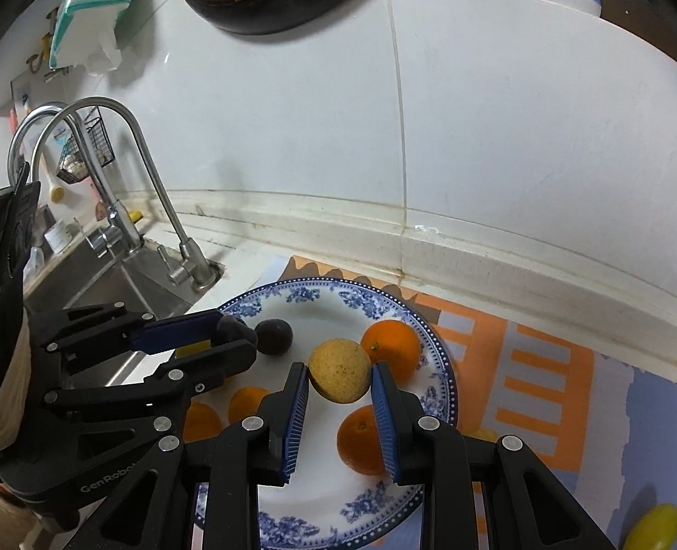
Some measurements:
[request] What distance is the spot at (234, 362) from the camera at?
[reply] about 132 mm
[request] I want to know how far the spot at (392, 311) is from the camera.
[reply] about 215 mm
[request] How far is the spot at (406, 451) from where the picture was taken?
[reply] about 67 mm
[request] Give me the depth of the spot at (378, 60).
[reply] about 160 mm
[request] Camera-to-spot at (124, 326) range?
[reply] about 118 mm
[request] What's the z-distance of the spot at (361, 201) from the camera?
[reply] about 256 mm
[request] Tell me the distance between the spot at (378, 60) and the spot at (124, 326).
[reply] about 234 mm
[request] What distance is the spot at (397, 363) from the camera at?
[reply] about 160 mm
